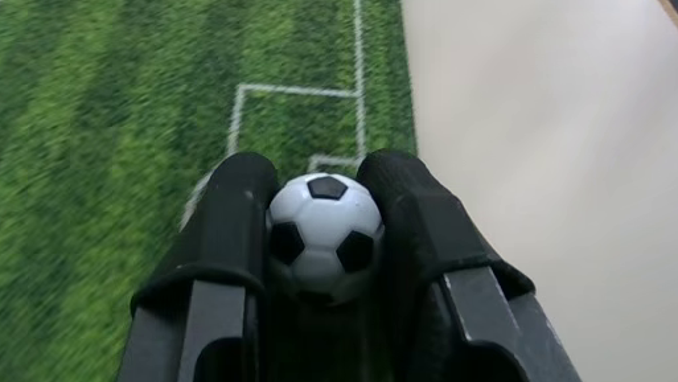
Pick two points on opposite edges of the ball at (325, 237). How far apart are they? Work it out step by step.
Actual size ≈ 2.1 cm
Endpoints: (325, 173), (325, 305)
Size in pixels = 305 − 173 = 132 px
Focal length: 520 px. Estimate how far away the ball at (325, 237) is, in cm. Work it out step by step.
Depth = focal length × actual size / size in pixels = 520 × 2.1 / 132 = 8.3 cm
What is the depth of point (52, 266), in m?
0.098
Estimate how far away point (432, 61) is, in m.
0.140
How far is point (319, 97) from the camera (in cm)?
12.7
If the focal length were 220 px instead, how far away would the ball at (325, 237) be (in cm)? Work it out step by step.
Depth = focal length × actual size / size in pixels = 220 × 2.1 / 132 = 3.5 cm
